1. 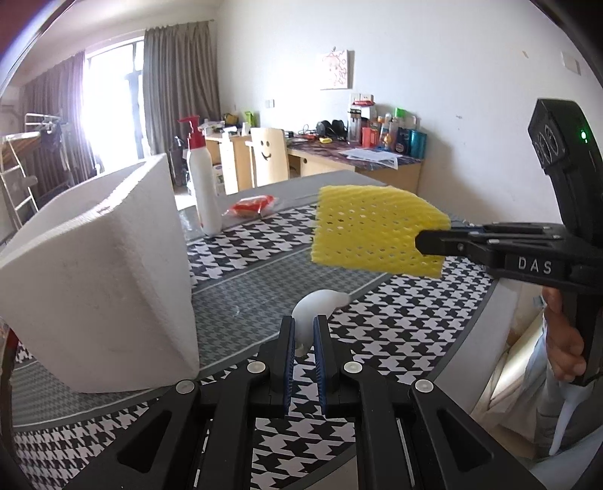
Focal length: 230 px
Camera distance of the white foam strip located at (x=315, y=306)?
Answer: 5.4 in.
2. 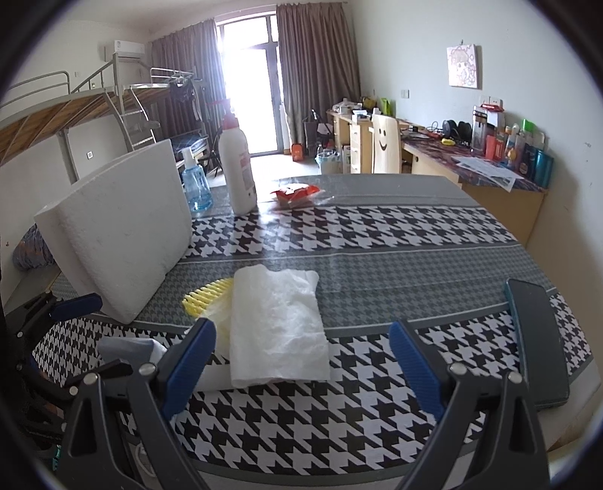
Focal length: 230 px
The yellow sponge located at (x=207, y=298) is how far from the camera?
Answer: 7.9 in from the camera.
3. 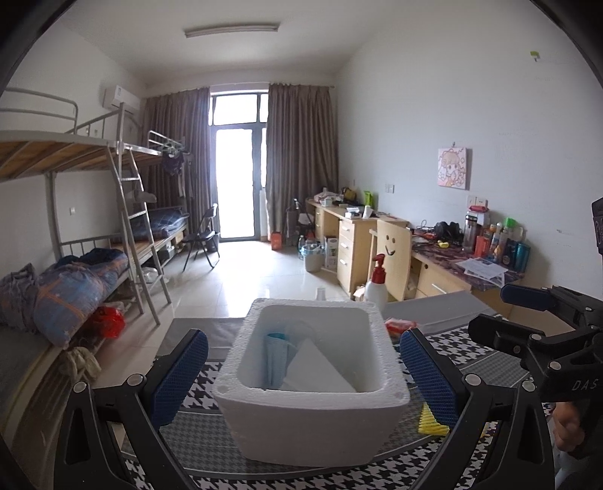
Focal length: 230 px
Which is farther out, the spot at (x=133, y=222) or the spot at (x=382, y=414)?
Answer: The spot at (x=133, y=222) is more distant.
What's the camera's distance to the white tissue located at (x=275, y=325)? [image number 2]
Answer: 6.4 in, roughly.
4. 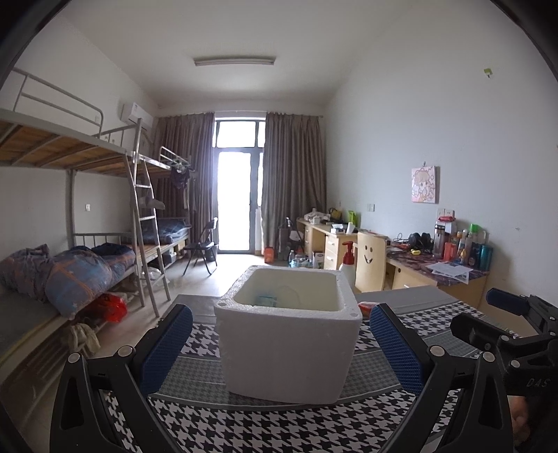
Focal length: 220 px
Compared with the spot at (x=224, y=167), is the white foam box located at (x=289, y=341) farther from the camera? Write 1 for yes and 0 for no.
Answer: 0
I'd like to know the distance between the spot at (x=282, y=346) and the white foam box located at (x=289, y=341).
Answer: 0.5 in or so.
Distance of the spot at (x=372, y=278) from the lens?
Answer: About 50.8 in from the camera.
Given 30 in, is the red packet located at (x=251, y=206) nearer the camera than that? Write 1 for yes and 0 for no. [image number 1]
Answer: 1
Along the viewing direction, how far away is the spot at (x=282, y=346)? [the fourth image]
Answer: I'd estimate 9.1 in.
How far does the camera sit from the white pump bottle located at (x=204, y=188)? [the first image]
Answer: 12.5 in or so.
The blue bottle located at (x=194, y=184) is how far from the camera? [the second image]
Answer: 15.4 in from the camera.
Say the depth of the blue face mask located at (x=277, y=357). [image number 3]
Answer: I'd estimate 11.7 in.
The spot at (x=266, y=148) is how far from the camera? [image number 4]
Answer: 143.4 in from the camera.
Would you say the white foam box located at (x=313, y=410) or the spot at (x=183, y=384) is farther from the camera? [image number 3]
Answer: Looks like the white foam box located at (x=313, y=410).
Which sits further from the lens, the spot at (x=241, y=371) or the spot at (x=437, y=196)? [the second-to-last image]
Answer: The farther one is the spot at (x=437, y=196).
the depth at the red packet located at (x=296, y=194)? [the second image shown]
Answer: The camera is 14.5 in from the red packet located at (x=296, y=194).
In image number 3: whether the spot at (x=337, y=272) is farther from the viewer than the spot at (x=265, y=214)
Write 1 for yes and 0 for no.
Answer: 0
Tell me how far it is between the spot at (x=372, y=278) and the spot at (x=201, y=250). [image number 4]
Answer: approx 95.1 in
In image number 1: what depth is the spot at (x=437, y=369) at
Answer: I'd estimate 6.9 in.
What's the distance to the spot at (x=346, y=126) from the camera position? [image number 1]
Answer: 52.2 in from the camera.
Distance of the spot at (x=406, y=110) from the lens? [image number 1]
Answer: Approximately 38.2 in.
